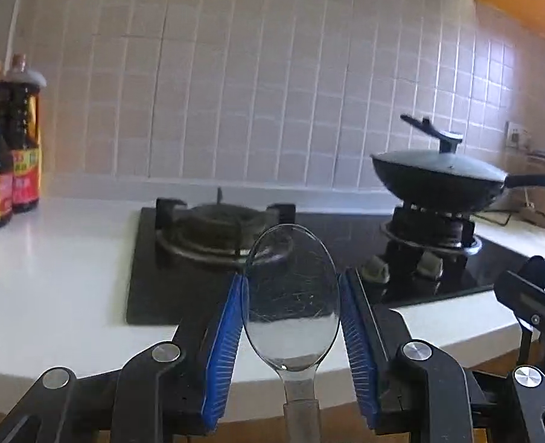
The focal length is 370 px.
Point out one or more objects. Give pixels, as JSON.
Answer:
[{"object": "clear plastic spoon", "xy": [293, 305]}]

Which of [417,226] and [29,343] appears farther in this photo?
[417,226]

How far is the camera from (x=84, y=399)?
6.9 cm

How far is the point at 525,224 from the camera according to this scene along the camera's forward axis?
923 millimetres

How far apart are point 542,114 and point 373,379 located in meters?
1.50

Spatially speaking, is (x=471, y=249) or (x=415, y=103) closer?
(x=471, y=249)

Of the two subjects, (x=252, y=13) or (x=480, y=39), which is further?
(x=480, y=39)

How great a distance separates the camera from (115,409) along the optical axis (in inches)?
2.46

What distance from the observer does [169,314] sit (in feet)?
1.20

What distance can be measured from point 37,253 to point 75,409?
1.558ft

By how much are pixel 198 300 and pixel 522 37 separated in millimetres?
1348

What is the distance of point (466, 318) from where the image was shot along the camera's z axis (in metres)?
0.41

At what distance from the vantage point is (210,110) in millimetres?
790

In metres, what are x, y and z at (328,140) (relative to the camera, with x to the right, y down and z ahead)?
(0.138, -0.199, 0.891)

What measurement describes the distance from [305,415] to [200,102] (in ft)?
2.48

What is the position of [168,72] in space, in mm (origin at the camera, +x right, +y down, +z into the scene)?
(-231, -318, 737)

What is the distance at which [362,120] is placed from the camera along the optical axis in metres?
0.90

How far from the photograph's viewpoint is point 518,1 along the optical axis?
2.620 ft
